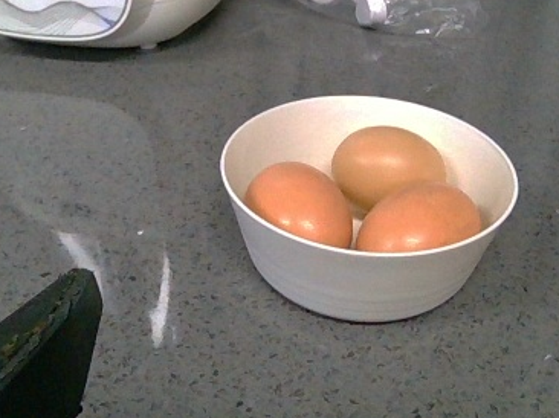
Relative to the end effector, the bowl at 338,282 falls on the right.
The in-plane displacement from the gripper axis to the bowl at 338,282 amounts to 10mm right and 80mm down.
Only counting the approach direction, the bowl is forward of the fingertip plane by 90mm.
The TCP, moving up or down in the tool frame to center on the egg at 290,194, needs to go 64mm down.
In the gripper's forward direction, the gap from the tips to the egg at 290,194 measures 123mm.
